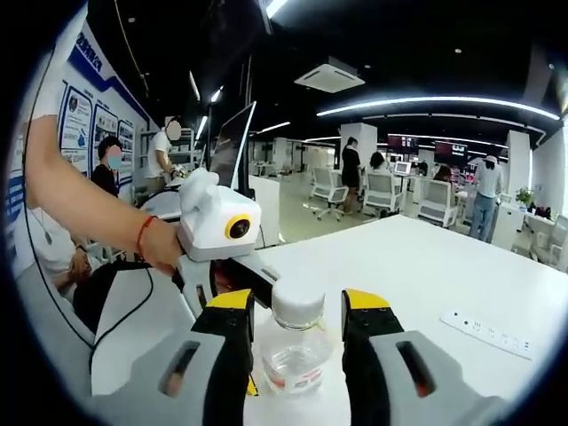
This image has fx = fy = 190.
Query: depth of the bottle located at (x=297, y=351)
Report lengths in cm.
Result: 9.8 centimeters.
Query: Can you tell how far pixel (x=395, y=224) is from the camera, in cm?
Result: 75.1 centimeters.
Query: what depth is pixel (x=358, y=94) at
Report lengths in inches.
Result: 143.9 inches.
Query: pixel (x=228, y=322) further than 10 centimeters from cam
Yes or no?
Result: No.
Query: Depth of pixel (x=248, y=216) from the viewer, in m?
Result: 0.161 meters.
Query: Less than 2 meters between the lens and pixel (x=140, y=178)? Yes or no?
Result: No.
